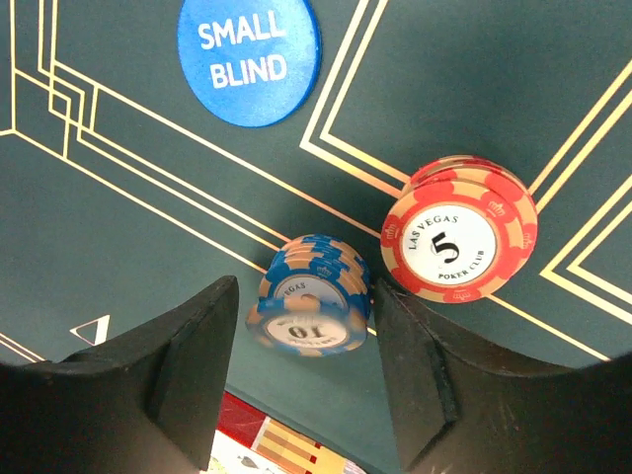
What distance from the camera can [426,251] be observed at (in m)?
0.115

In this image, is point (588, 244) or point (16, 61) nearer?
point (588, 244)

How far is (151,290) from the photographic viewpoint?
0.614 feet

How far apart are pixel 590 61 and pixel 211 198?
12.8 centimetres

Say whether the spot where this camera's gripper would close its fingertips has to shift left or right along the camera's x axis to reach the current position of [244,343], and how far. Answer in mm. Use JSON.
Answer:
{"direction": "left", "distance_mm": 30}

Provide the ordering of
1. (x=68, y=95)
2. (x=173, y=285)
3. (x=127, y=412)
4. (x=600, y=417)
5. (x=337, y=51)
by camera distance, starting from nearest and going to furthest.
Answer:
(x=600, y=417) < (x=127, y=412) < (x=337, y=51) < (x=68, y=95) < (x=173, y=285)

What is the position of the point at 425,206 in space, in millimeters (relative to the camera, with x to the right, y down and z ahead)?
(32, -8, 110)

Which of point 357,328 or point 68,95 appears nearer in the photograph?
point 357,328

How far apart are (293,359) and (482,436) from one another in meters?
0.126

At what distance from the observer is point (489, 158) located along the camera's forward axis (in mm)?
118

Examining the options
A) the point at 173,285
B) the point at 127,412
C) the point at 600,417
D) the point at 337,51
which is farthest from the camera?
the point at 173,285

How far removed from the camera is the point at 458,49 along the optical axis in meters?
0.108

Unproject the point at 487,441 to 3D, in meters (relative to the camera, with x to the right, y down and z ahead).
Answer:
(0.027, 0.032, 0.060)

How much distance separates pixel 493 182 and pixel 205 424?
0.102 m

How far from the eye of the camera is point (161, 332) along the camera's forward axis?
0.089 m

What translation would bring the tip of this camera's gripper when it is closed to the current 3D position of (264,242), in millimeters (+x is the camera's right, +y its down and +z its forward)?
(-17, -16, 6)

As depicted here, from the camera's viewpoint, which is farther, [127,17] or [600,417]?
[127,17]

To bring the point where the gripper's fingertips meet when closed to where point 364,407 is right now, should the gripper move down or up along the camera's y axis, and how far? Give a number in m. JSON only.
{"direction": "down", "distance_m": 0.061}

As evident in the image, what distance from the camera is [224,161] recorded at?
145 mm

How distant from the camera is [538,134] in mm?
111

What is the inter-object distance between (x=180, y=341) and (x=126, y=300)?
5.10 inches

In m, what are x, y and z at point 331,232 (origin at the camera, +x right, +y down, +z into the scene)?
(0.006, -0.001, 0.145)

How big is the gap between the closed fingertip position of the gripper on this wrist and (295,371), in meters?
0.056

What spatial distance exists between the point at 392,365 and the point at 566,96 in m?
0.090

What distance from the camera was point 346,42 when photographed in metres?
0.115

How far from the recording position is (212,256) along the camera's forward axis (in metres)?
0.166

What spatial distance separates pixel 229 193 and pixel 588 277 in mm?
127
